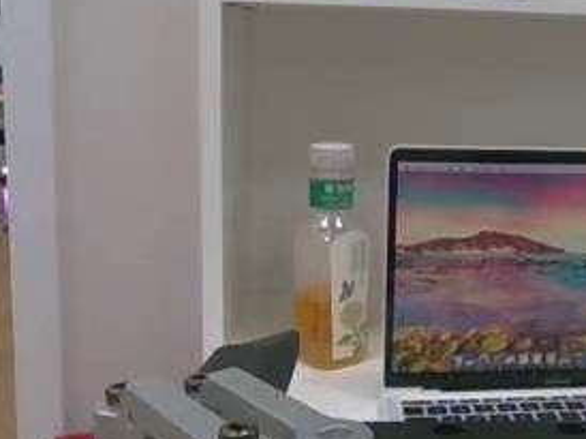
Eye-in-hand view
Q1. Determine whether the spot at (552, 210) is positioned at a distance of less than 64 in from the camera. Answer yes or no.
A1. Yes

Q2. Determine whether the spot at (65, 347) is positioned at a distance of less than 20 in from the camera. Answer yes or no.
A2. No

Q3. Determine whether the spot at (39, 63) is positioned at a distance of less than 20 in from the camera. Answer yes or no.
A3. No

Q4. Determine whether the spot at (150, 245) is positioned at a distance of less than 20 in from the camera. Answer yes or no.
A4. No

Q5. Determine whether the spot at (129, 262) is positioned at a distance of less than 87 in from the camera. Answer yes or no.
A5. Yes

Q6. Determine whether the spot at (101, 155) is positioned at a distance of less than 70 in from the camera. Answer yes or no.
A6. Yes

